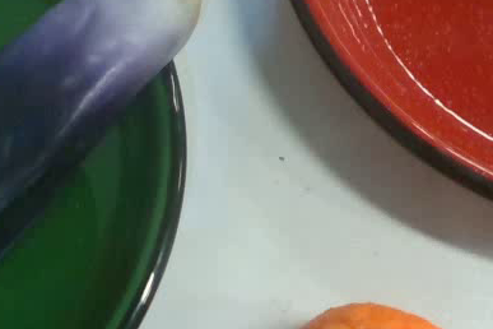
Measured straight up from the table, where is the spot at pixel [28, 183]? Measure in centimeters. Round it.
5 cm
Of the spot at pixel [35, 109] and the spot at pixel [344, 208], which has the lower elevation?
the spot at pixel [344, 208]
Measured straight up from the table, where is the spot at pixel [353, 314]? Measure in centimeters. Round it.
4 cm
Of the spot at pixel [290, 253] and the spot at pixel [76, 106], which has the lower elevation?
the spot at pixel [290, 253]
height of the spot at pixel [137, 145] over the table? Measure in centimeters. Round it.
2 cm
